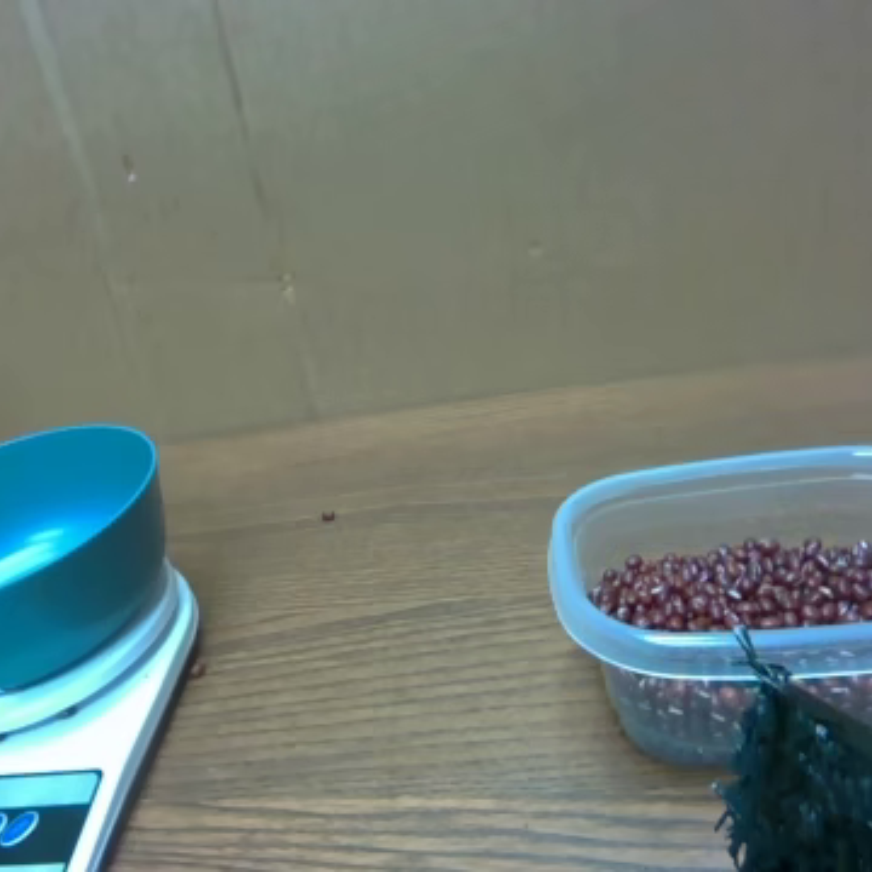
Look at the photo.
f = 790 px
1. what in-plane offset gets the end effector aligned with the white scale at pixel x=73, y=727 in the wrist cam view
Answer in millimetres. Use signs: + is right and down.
[-131, +193]
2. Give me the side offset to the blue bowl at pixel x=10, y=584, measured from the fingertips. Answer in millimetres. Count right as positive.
-143
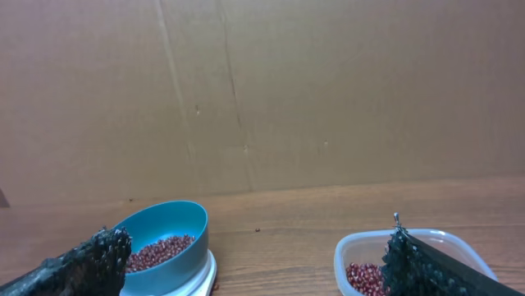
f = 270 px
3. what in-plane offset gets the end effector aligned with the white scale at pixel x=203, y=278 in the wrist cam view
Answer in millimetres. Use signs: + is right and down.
[-86, +269]
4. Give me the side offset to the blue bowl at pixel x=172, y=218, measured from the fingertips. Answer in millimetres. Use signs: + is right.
-160
